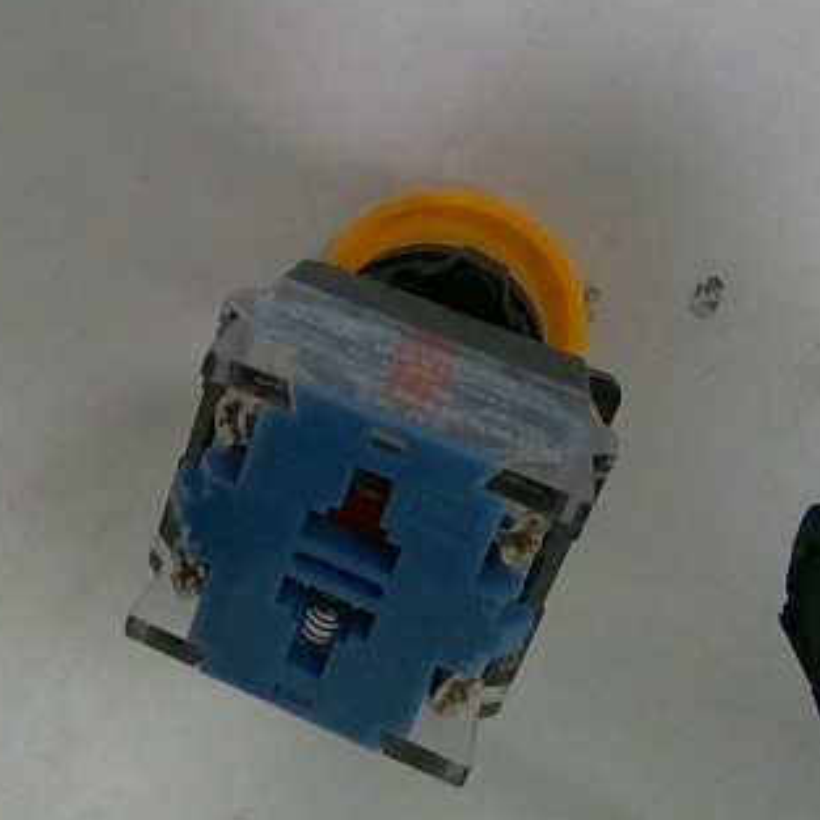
narrower than 1 centimetre, the yellow button? nope
What depth would a depth sensor at the camera report for the yellow button? Write numbers in words. nine centimetres
